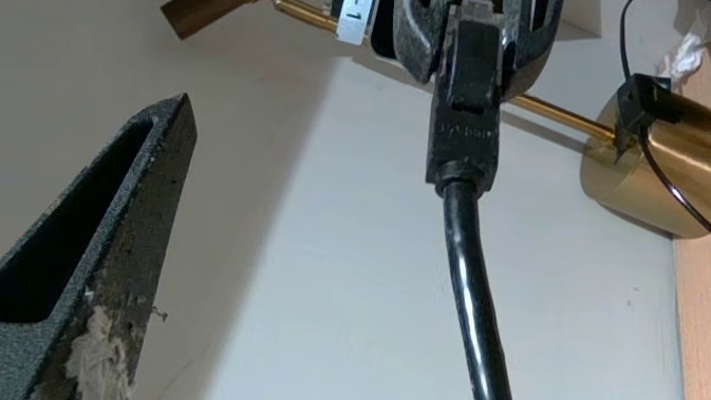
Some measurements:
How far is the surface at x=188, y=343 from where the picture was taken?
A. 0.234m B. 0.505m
B
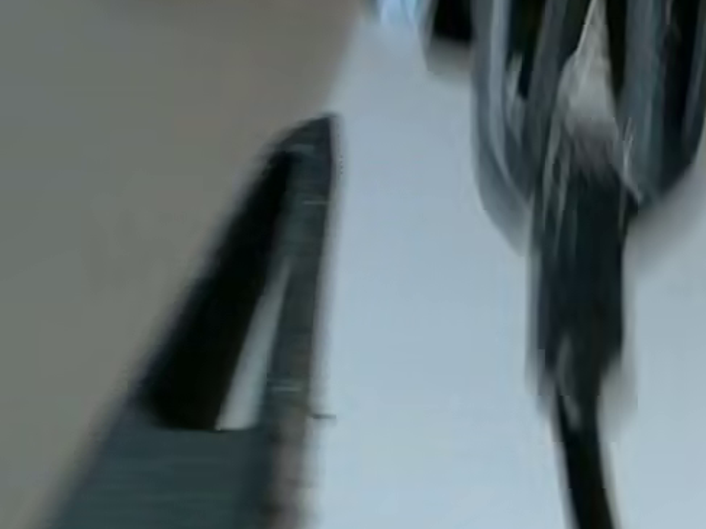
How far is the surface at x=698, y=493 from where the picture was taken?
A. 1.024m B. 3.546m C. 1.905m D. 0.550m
D
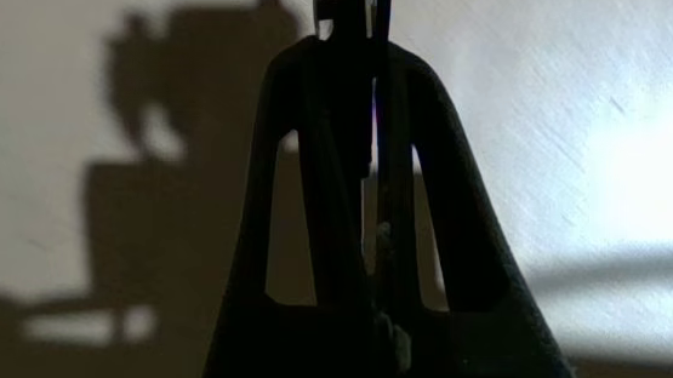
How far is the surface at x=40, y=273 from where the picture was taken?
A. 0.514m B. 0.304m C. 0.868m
B
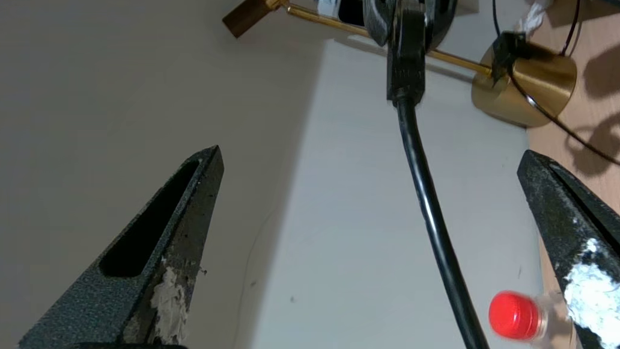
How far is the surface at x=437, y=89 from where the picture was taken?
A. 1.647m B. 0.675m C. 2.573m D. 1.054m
B
